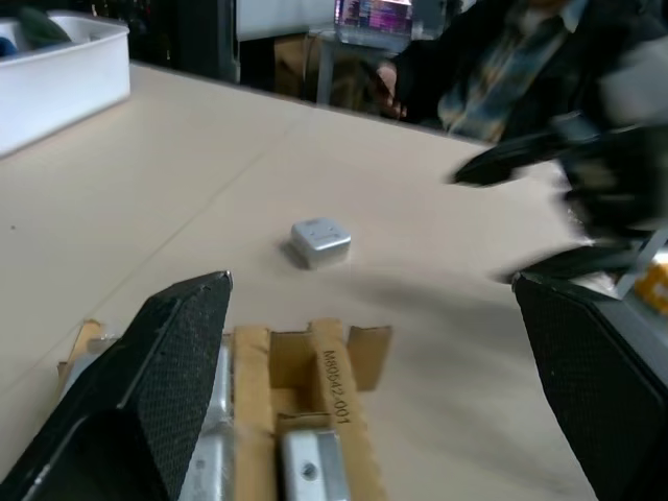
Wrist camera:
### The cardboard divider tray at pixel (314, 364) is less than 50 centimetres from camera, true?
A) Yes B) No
A

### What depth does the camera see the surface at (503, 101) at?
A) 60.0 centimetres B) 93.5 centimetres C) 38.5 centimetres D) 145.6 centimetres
B

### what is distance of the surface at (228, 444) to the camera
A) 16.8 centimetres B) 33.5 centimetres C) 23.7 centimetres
A

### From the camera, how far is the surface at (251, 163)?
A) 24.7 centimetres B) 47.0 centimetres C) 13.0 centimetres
B

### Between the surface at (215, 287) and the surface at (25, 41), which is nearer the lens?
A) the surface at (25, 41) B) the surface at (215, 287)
B

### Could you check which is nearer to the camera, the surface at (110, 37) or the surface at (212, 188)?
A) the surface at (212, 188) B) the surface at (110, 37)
A

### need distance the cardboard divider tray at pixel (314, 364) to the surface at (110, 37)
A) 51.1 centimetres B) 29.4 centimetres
A

